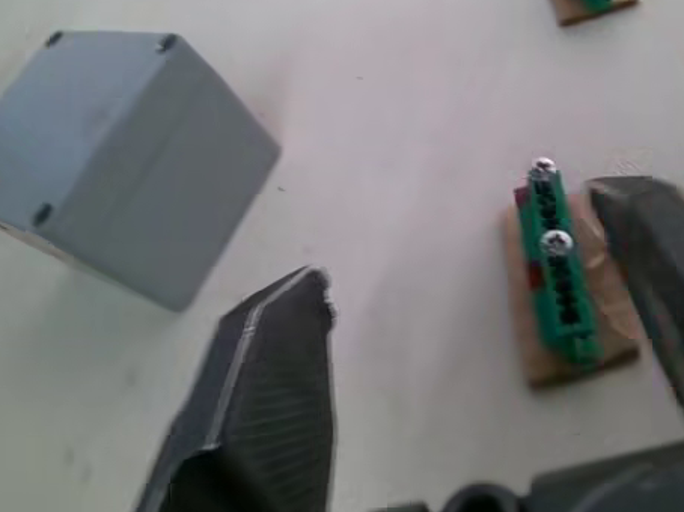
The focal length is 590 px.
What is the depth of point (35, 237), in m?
0.156
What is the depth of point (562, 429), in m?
0.122
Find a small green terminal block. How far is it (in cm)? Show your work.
Position in the image: (556, 279)
Endpoints: (531, 168), (576, 363)
Span in the image = sqrt((576 - 531)^2 + (363 - 168)^2) = 200 px
True span ≈ 4.6 cm
Distance from the camera = focal length * true span / span in the image = 590 * 4.6 / 200 = 13.6 cm
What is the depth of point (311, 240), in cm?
18.0
